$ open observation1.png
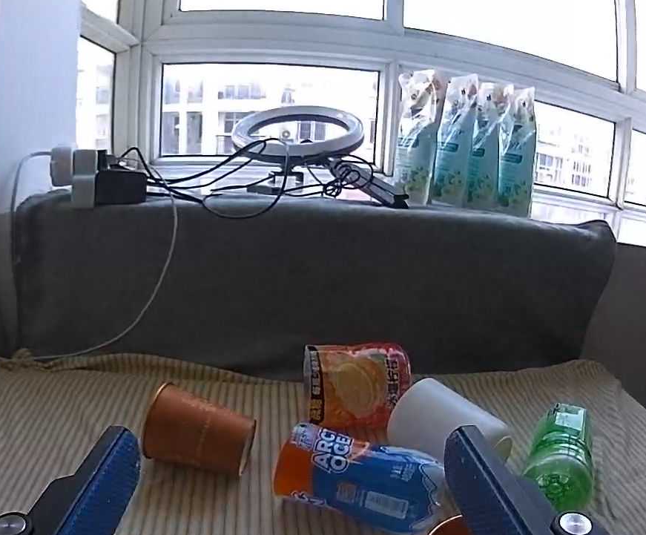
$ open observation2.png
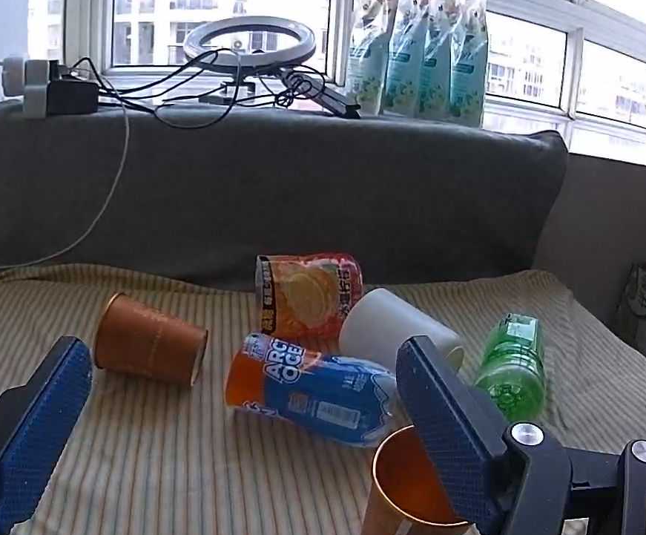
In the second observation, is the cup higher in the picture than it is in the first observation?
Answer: Yes.
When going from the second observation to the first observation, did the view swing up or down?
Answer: Up.
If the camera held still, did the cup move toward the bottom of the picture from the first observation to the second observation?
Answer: No.
